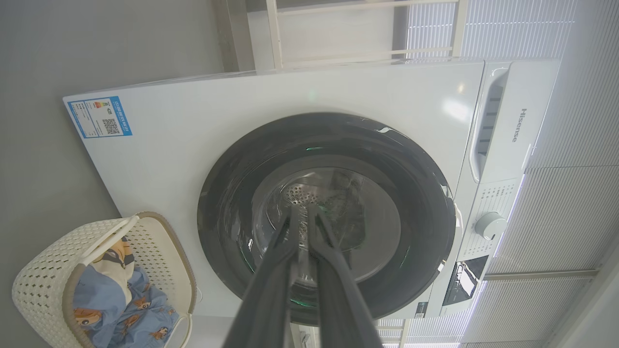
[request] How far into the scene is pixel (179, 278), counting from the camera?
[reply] Relative to the camera, pixel (179, 278) sits at a depth of 55.9 centimeters.
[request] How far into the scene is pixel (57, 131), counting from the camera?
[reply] Relative to the camera, pixel (57, 131) sits at a depth of 40.0 centimeters.
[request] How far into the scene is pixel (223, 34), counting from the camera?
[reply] Relative to the camera, pixel (223, 34) sits at a depth of 96.6 centimeters.
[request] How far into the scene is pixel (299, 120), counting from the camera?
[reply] Relative to the camera, pixel (299, 120) sits at a depth of 35.6 centimeters.
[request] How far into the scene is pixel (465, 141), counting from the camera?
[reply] Relative to the camera, pixel (465, 141) sits at a depth of 39.1 centimeters.
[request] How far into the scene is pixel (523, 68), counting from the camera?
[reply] Relative to the camera, pixel (523, 68) sits at a depth of 33.6 centimeters.
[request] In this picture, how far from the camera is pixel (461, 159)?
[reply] In camera coordinates, pixel (461, 159) has a depth of 40.5 centimeters.
